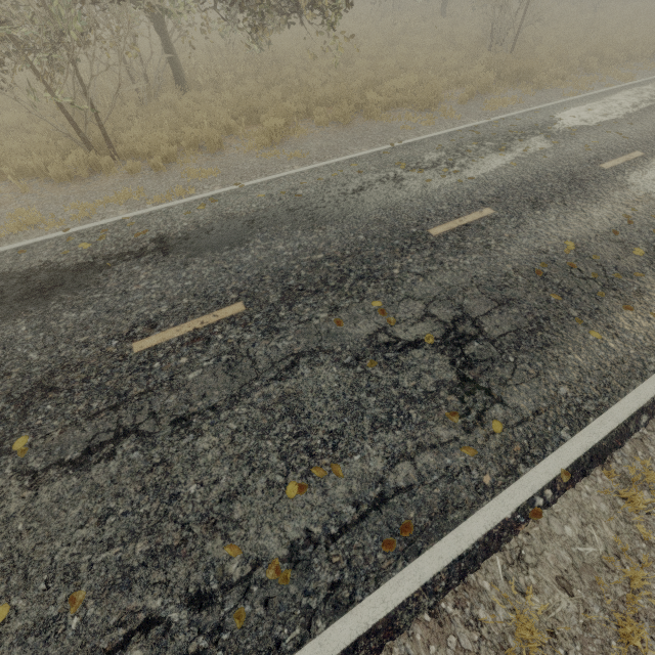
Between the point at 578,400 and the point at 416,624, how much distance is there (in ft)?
9.64

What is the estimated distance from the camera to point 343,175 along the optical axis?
24.1 feet

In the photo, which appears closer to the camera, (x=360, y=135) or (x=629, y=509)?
(x=629, y=509)

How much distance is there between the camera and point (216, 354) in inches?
163

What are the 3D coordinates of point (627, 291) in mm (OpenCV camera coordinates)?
(4493, -543, 4898)

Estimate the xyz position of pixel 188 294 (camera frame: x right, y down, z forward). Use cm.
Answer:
(-205, -49, 485)

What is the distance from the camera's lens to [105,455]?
336 centimetres

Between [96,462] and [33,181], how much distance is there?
8.02 meters

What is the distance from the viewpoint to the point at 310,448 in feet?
11.2

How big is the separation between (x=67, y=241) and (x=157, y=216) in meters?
1.56

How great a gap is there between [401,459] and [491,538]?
1015 mm

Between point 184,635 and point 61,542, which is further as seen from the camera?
point 61,542

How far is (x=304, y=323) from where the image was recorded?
446 cm

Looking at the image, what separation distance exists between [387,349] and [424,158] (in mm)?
5868

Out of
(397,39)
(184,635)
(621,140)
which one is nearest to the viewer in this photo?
(184,635)

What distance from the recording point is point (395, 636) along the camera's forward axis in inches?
104

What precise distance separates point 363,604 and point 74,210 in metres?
8.49

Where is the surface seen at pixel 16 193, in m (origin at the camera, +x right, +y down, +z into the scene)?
(-6.99, -3.01, 7.38)

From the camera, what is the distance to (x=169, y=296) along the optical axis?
483 cm

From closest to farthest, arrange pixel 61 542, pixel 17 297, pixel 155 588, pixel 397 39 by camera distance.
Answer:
1. pixel 155 588
2. pixel 61 542
3. pixel 17 297
4. pixel 397 39

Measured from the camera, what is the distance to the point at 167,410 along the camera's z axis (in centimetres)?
367

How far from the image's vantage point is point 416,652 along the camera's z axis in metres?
2.59

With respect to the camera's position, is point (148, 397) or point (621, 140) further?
point (621, 140)
